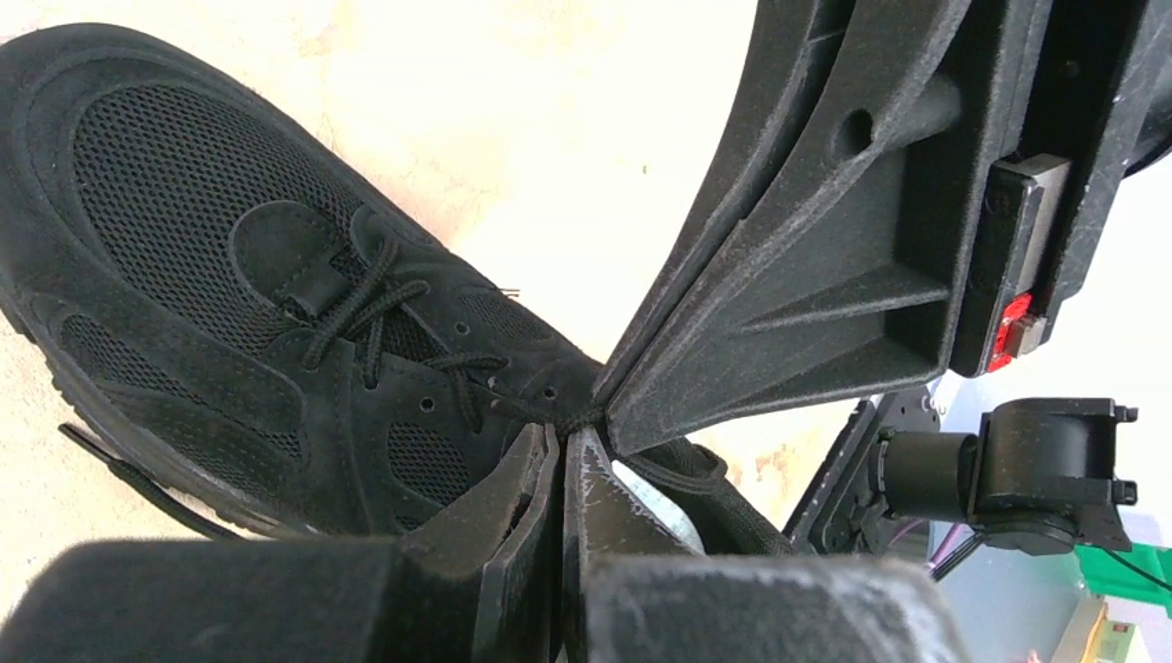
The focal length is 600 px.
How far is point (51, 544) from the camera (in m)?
0.166
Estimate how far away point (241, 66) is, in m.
0.207
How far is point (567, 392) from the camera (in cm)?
16.9
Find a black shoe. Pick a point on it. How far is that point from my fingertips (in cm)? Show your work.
Where the fingertips would meet: pixel (563, 437), depth ≈ 14.8 cm
Black shoe: pixel (290, 355), depth ≈ 14.8 cm
Ahead = object depth − fingertip depth = 14.8 − 14.8 = 0.0 cm
Right of the fingertips ≈ -6.9 cm
Down from the fingertips ≈ -2.0 cm
Straight-line distance = √(ahead² + right² + down²) = √(0.0² + (-6.9)² + (-2.0)²) = 7.2 cm
